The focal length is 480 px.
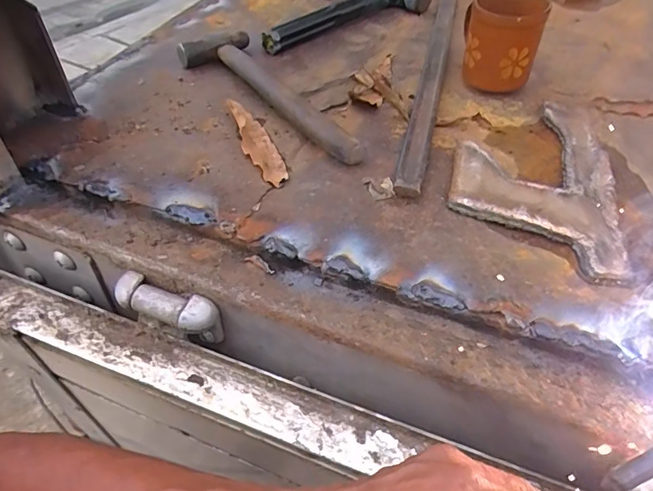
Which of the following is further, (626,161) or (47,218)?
(626,161)

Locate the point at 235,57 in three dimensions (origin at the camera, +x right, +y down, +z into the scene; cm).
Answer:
(-10.2, -21.1, 53.4)

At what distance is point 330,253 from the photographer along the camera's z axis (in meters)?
0.354

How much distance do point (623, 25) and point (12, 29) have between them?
768 mm

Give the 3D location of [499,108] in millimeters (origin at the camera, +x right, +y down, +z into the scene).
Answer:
(188, -149, 519)

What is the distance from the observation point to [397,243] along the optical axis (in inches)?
14.31

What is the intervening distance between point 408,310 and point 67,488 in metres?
0.240

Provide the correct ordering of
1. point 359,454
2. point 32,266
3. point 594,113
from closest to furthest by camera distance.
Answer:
point 359,454 → point 32,266 → point 594,113

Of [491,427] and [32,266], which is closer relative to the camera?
[491,427]

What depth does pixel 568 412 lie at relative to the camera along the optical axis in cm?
28.8

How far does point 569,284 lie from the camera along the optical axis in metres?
0.343

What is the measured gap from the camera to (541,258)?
1.181 feet

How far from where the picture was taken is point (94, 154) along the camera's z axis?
0.446m

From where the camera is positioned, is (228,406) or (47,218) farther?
(47,218)

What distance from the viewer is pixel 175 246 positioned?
1.245ft

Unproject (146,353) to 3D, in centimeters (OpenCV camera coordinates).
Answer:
(-14.0, 8.4, 37.0)

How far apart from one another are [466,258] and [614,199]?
0.154 m

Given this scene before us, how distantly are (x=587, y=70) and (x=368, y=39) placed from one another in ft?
0.913

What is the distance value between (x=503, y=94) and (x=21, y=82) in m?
0.503

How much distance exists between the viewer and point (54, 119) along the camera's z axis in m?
0.491

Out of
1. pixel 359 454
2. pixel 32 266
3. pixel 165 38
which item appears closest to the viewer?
pixel 359 454

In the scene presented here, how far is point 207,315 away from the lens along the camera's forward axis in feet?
1.164

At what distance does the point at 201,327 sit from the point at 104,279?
108 mm
